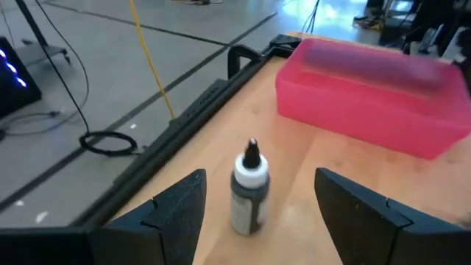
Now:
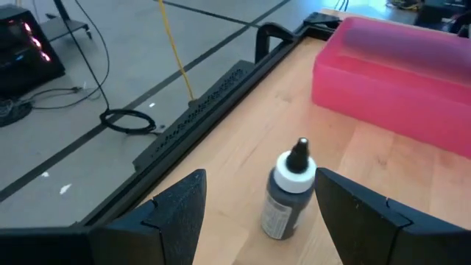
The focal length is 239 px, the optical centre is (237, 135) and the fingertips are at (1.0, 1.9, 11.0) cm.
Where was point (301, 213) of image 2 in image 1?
[261, 206]
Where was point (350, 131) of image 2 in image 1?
[311, 137]
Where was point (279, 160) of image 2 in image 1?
[237, 160]
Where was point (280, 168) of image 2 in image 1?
[238, 167]
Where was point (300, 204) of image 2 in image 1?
[258, 198]
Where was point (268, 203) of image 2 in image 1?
[233, 200]
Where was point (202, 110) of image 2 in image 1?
[179, 126]
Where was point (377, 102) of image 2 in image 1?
[332, 111]
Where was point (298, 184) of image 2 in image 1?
[253, 179]
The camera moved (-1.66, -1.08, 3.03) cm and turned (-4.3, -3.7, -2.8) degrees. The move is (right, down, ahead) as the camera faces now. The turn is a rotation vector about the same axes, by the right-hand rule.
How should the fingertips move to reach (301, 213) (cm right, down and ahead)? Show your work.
Match in image 1: (261, 206)
Lens distortion: small
Corrected for the turn = (261, 206) rotated by (4.3, 3.7, 2.8) degrees = (273, 189)
Shift in x = 273 − 301 = -28 px
Pixels from centre = 273 − 237 = 36 px
Depth = (focal length × move right − pixels from centre × move ahead) ÷ shift = (239 × (-1.66) − 36 × 3.03) ÷ (-28) = (-396.74 − 109.08) ÷ (-28) = -505.82 ÷ (-28) = 18.1 cm
Right of the camera = (x − centre x) × depth ÷ focal length = (301 − 237) × 18.1 ÷ 239 = 4.8 cm
Down from the camera = (y − centre y) × depth ÷ focal length = (213 − 135) × 18.1 ÷ 239 = 5.9 cm
From the fingertips = (right, down, depth) − fingertips = (4.8, 5.9, 18.1) − (1.0, 1.9, 11.0) = (3.8, 4.0, 7.1) cm
Would closing now pinch that exact spot? no
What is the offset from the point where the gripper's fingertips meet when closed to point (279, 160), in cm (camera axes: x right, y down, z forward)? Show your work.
Match in image 1: (237, 160)
Lens distortion: small
Corrected for the turn = (237, 160) rotated by (4.3, 3.7, 2.8) degrees = (252, 142)
Shift in x = 252 − 279 = -27 px
Pixels from centre = 252 − 237 = 15 px
Depth = (focal length × move right − pixels from centre × move ahead) ÷ shift = (239 × (-1.66) − 15 × 3.03) ÷ (-27) = (-396.74 − 45.45) ÷ (-27) = -442.19 ÷ (-27) = 16.4 cm
Right of the camera = (x − centre x) × depth ÷ focal length = (279 − 237) × 16.4 ÷ 239 = 2.9 cm
Down from the camera = (y − centre y) × depth ÷ focal length = (160 − 135) × 16.4 ÷ 239 = 1.7 cm
From the fingertips = (right, down, depth) − fingertips = (2.9, 1.7, 16.4) − (1.0, 1.9, 11.0) = (1.9, -0.2, 5.4) cm
Would closing now pinch that exact spot? no
